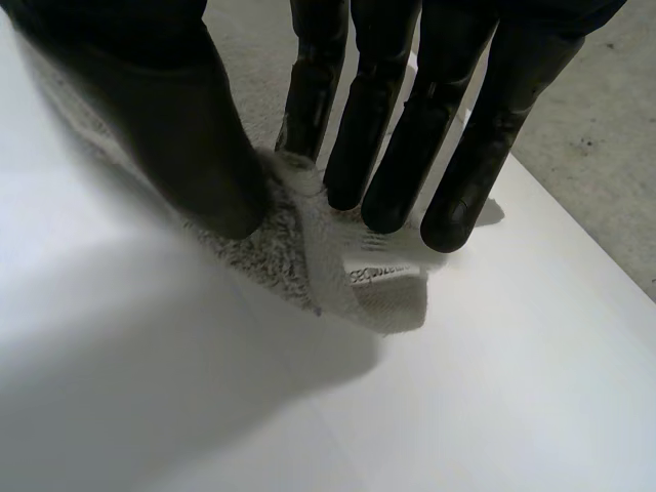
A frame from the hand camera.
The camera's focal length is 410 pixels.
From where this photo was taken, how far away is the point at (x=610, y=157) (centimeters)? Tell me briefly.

From where the picture was taken, the point at (x=610, y=157) is about 51.9 centimeters away.

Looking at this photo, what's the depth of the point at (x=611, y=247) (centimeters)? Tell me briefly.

In this image, the depth of the point at (x=611, y=247) is roughly 53.8 centimeters.

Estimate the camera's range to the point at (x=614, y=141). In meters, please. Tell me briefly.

From where the picture was taken, the point at (x=614, y=141) is about 0.512 meters away.

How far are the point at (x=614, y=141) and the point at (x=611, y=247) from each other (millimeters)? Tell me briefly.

Taking depth into account, the point at (x=614, y=141) and the point at (x=611, y=247) are 139 millimeters apart.

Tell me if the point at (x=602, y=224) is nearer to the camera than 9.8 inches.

No

